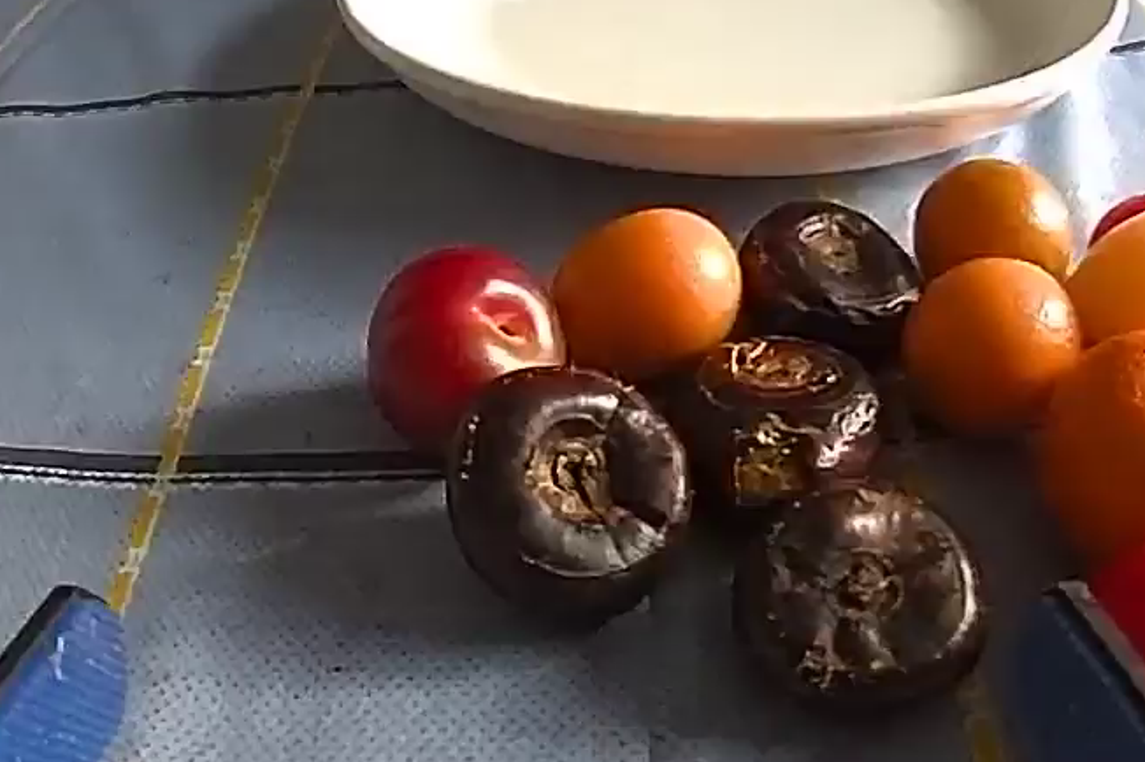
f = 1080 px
Question: the dark purple fruit at (x=566, y=485) how wide
Answer: Around 4 centimeters, I'd say.

Question: Of the red fruit at (x=459, y=318) and the white plate, which sits deeper in the scene?
Answer: I think the white plate.

Question: What's the 3D distance the white plate at (x=752, y=9) to the dark purple fruit at (x=566, y=485)?
Answer: roughly 23 centimeters

Question: What depth does the camera see the dark purple fruit at (x=566, y=485) at?
Answer: Somewhere near 18 centimeters.

